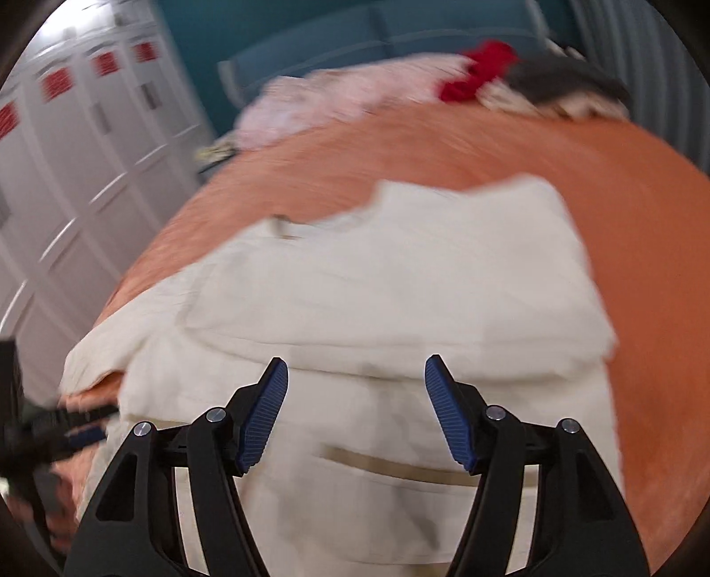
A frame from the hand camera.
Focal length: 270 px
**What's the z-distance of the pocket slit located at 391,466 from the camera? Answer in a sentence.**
Its depth is about 5.2 inches.

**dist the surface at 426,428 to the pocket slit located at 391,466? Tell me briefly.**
~1.2 inches

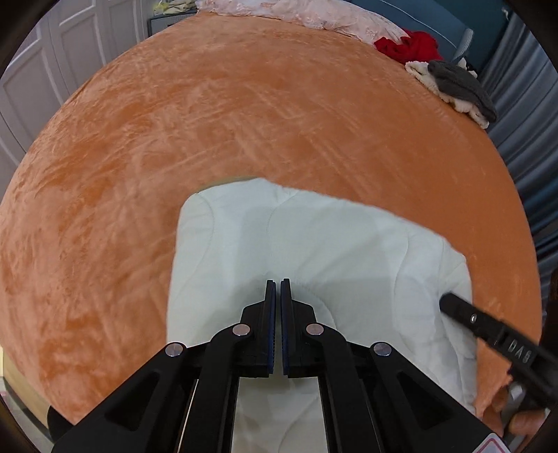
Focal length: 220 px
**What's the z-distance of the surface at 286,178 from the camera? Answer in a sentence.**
Its depth is about 10.1 inches.

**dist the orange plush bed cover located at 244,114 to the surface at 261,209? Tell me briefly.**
~8.6 inches

